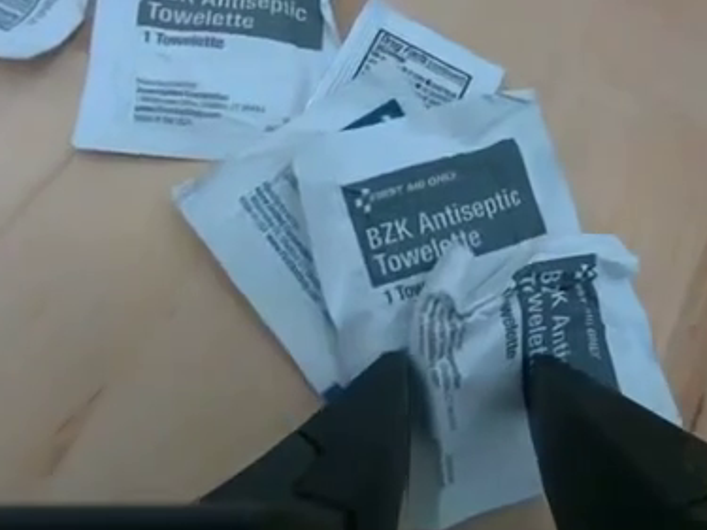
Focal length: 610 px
From where the camera stands, is the point at (242, 410) or the point at (547, 91) closer?
Answer: The point at (242, 410).
i need the depth for the point at (40, 136)
Answer: About 12.0 centimetres.
I want to know how far the point at (74, 442) is from the camera.
Answer: About 10.5 centimetres.
